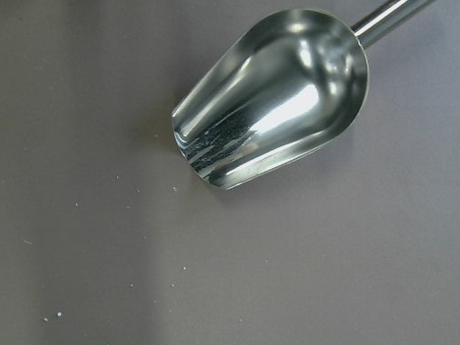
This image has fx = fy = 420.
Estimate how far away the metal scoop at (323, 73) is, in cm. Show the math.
Actual size ≈ 8.8 cm
Edge pixels: (267, 17), (359, 109)
Apparent size = √((359 - 267)² + (109 - 17)²) = 130 px
Distance = focal length × actual size / apparent size = 420 × 8.8 / 130 = 28.4 cm
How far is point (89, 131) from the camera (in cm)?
31.7
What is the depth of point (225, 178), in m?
0.314
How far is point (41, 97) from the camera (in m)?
0.313
